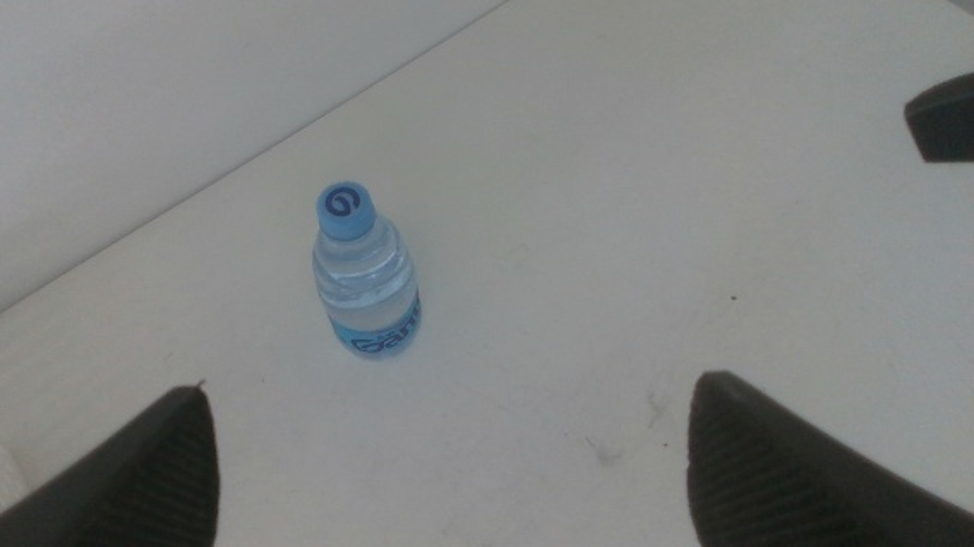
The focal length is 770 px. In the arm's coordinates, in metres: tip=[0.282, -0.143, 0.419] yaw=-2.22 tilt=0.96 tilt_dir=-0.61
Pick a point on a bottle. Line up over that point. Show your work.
Bottle: pixel (366, 280)
Where the gripper would land: below the image
Gap right in the image: about -0.060 m
Gap up in the image: about 0.196 m
Image right, in the arm's axes = (cos(yaw), sin(yaw)) = (cos(-2.22), sin(-2.22)) = (-0.605, -0.797)
Image up, in the arm's axes = (-sin(yaw), cos(yaw)) = (0.797, -0.605)
Move = gap right * image right + gap up * image up = -0.060 * (-0.605, -0.797) + 0.196 * (0.797, -0.605) = (0.193, -0.071) m
Target = tip + move = (0.282, -0.143) + (0.193, -0.071) = (0.475, -0.214) m
Length of the move = sqrt(0.193^2 + (-0.071)^2) = 0.206 m
Already lined up (within 0.02 m)? 0.206 >= 0.02, so no
